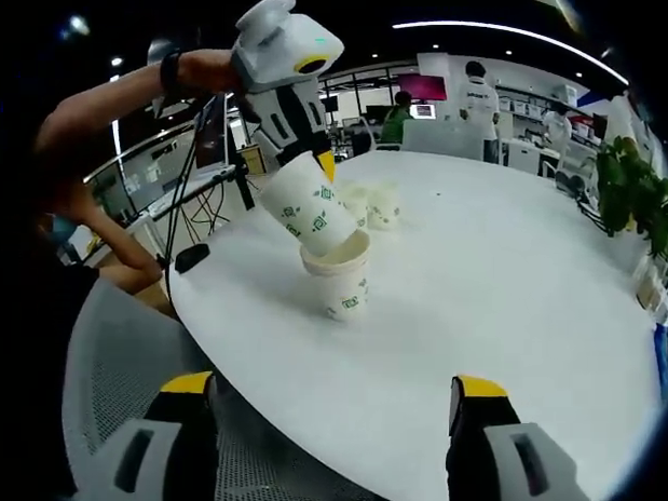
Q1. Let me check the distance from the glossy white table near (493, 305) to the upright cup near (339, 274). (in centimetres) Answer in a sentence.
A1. The estimated distance from the upright cup near (339, 274) to the glossy white table near (493, 305) is 21.3 centimeters.

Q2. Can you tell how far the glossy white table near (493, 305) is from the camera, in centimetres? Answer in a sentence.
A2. Along the camera's viewing axis, the glossy white table near (493, 305) is 24.1 centimeters out.

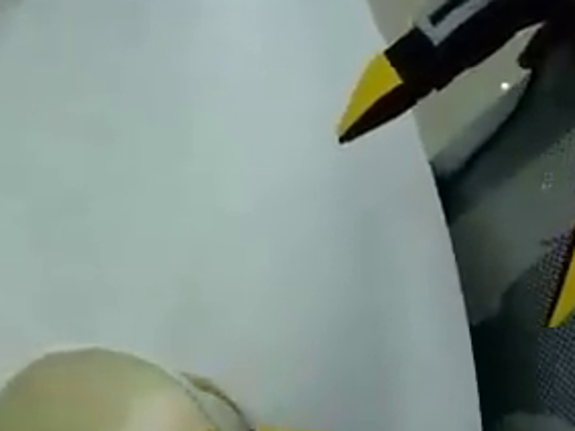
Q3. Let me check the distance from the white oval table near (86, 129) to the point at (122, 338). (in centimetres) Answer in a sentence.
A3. The estimated distance from the point at (122, 338) to the white oval table near (86, 129) is 18.1 centimeters.

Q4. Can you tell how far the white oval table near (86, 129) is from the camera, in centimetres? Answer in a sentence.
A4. Along the camera's viewing axis, the white oval table near (86, 129) is 32.4 centimeters out.

